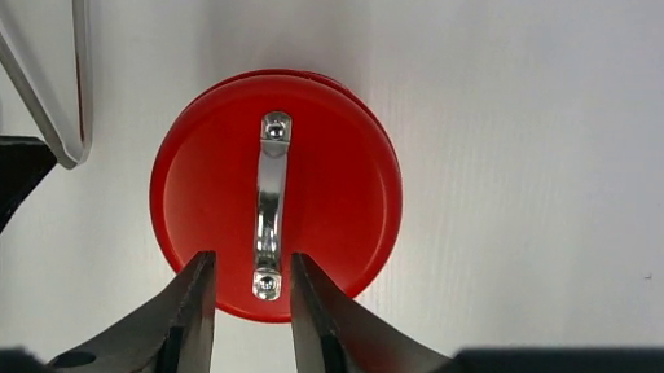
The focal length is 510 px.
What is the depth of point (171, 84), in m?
0.36
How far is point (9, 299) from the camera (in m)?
0.43
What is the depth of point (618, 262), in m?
0.35
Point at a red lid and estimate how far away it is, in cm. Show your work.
Position in the image: (343, 196)
Endpoints: (157, 237), (392, 150)
Span in pixels = sqrt((392 - 157)^2 + (237 - 150)^2) = 251 px
Physical span: about 10.4 cm
Depth = focal length * physical span / span in pixels = 510 * 10.4 / 251 = 21.1 cm
